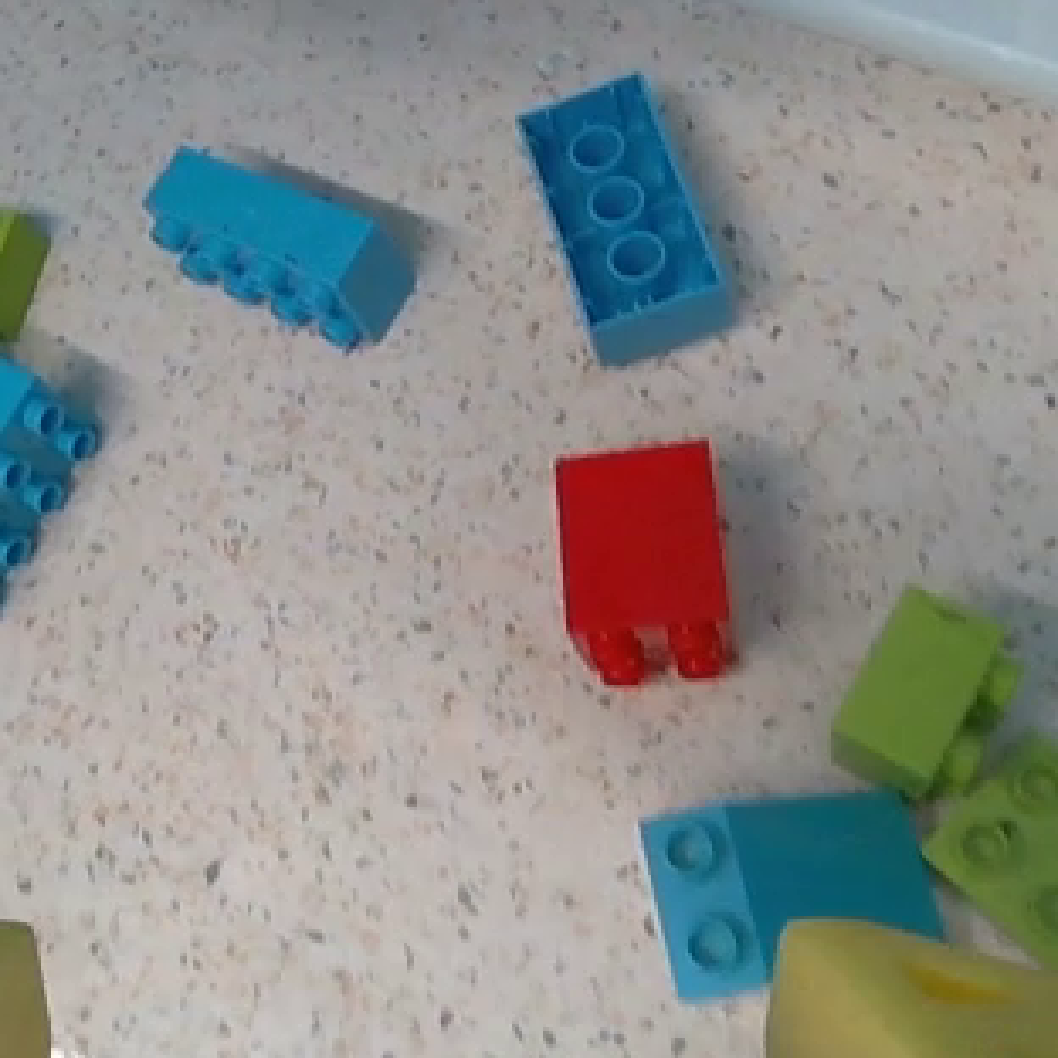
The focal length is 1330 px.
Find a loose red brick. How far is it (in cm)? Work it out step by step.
Position in the image: (645, 554)
Endpoints: (560, 573), (725, 557)
Apparent size = √((725 − 560)² + (573 − 557)²) = 166 px
True size ≈ 3.2 cm
Distance = focal length × true size ÷ apparent size = 1330 × 3.2 ÷ 166 = 25.6 cm
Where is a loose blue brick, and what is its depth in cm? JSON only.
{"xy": [629, 218], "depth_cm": 30.2}
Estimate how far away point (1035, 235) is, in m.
0.295
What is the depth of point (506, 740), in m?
0.289
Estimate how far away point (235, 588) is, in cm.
32.3
